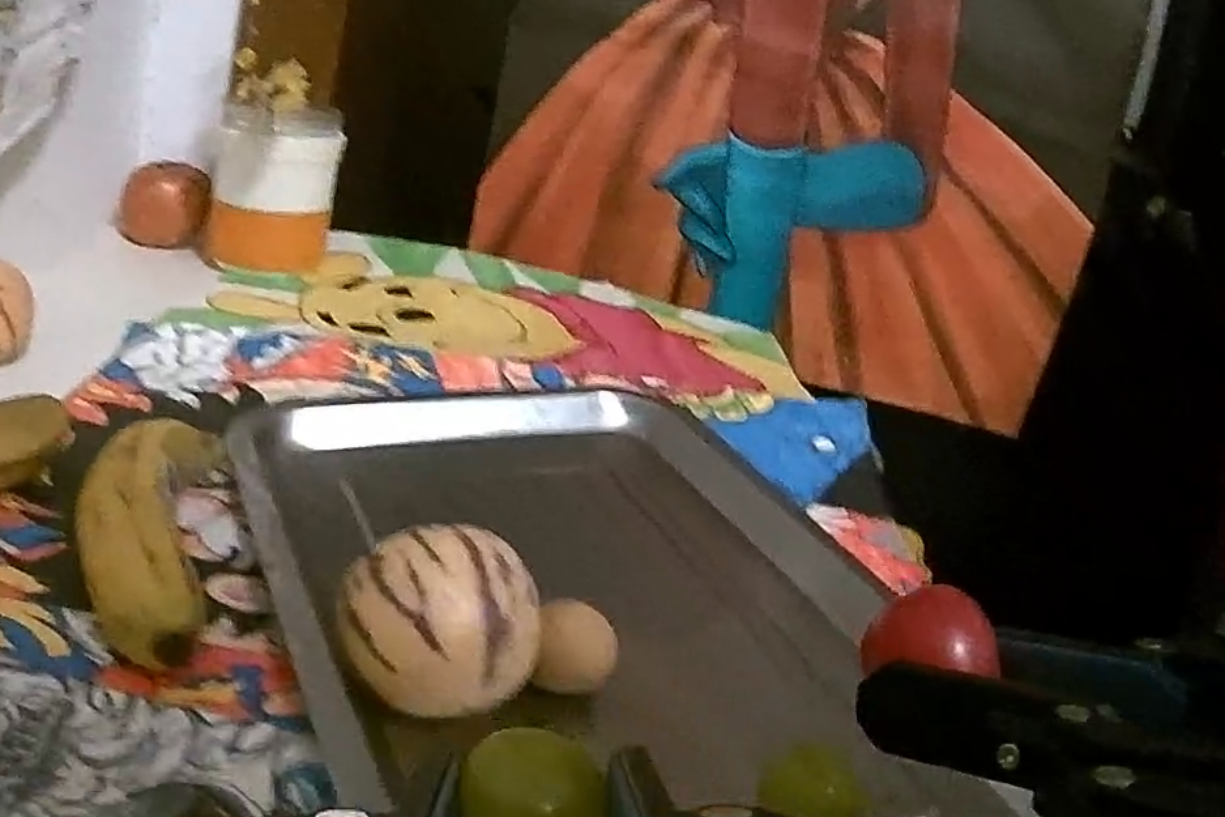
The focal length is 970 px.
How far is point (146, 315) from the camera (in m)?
0.496
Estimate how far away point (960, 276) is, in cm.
86.0
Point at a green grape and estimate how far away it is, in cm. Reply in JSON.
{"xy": [533, 799], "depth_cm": 13.9}
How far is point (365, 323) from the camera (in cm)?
54.3
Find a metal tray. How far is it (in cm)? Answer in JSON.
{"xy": [735, 611], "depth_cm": 33.0}
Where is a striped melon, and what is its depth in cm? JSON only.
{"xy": [439, 611], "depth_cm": 23.5}
